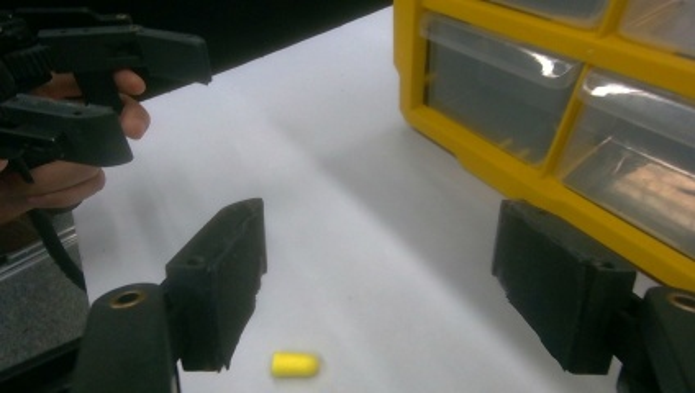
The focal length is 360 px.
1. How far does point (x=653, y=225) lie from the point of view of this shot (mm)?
It's roughly 201mm from the lens.
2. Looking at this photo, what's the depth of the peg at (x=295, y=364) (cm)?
The depth is 18.6cm.
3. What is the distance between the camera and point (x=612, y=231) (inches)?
8.3in.
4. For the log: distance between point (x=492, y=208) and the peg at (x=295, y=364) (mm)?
The distance is about 170mm.
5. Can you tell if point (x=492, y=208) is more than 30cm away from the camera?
No.
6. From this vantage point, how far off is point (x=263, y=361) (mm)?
That's 201mm.
